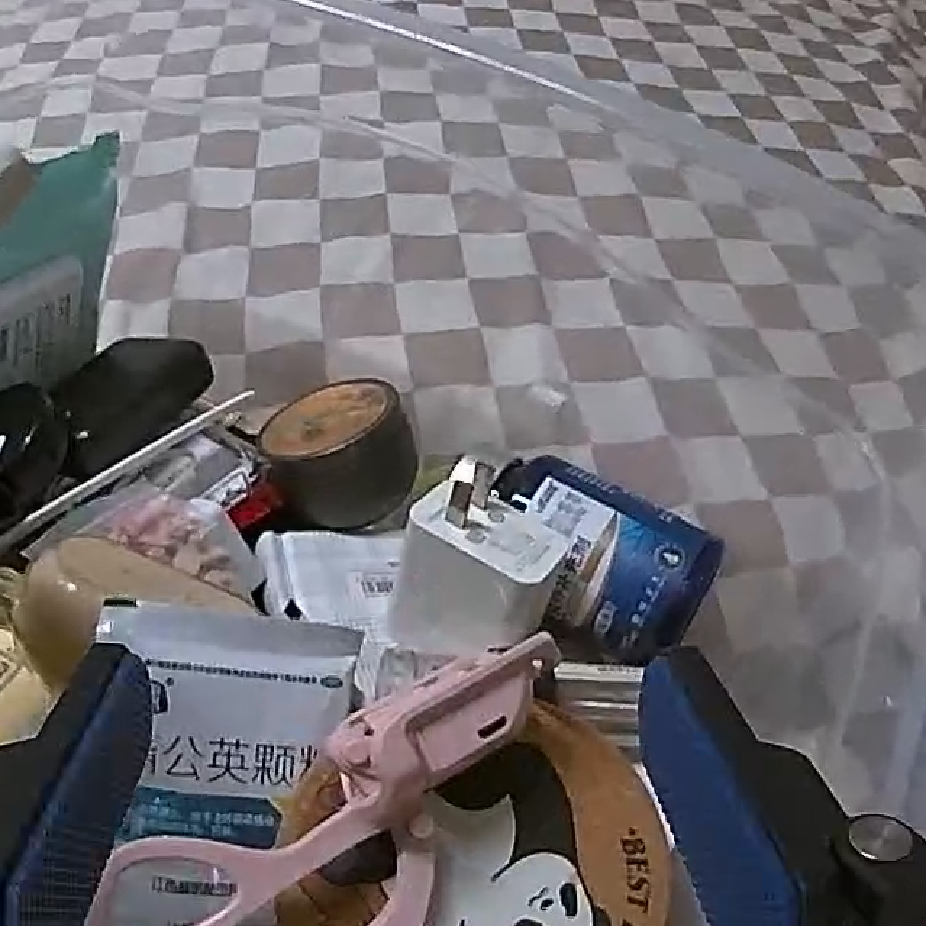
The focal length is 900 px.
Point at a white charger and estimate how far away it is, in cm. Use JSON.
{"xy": [465, 565], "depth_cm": 25.2}
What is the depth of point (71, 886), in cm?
8.2
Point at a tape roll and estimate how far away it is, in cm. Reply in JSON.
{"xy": [342, 449], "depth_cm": 31.0}
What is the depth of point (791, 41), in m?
0.706
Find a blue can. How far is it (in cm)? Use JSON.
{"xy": [639, 565], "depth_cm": 26.2}
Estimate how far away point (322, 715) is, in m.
0.220
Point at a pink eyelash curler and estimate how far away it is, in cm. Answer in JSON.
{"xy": [416, 745], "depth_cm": 17.5}
